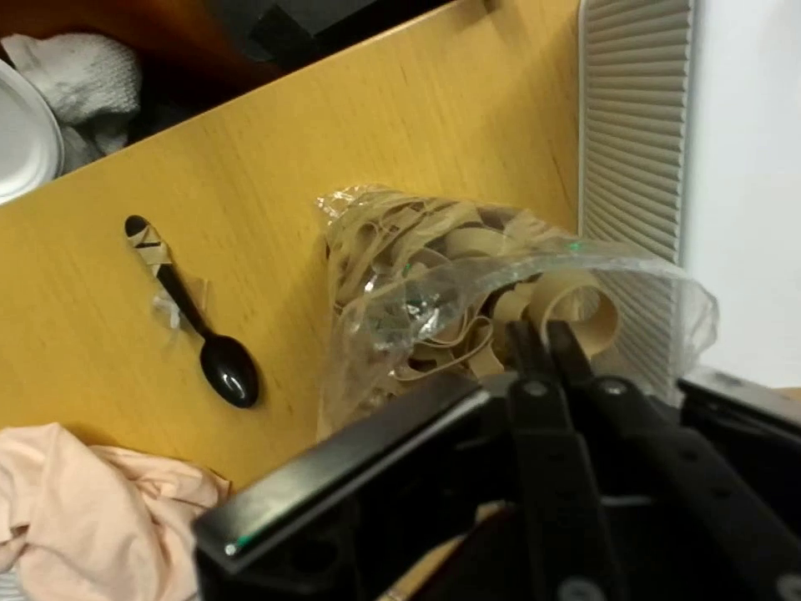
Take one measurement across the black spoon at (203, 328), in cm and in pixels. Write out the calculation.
Actual size ≈ 15.6 cm
Endpoints: (133, 216), (251, 405)
Size in the image = √((251 - 133)² + (405 - 216)²) = 223 px
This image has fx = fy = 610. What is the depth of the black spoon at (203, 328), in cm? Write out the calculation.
Distance = focal length × actual size / size in the image = 610 × 15.6 / 223 = 42.7 cm
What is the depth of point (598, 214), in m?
0.380
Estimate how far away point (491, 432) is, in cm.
11.7
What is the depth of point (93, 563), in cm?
41.5
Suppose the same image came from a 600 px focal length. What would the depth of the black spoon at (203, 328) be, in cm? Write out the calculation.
Distance = focal length × actual size / size in the image = 600 × 15.6 / 223 = 42.0 cm
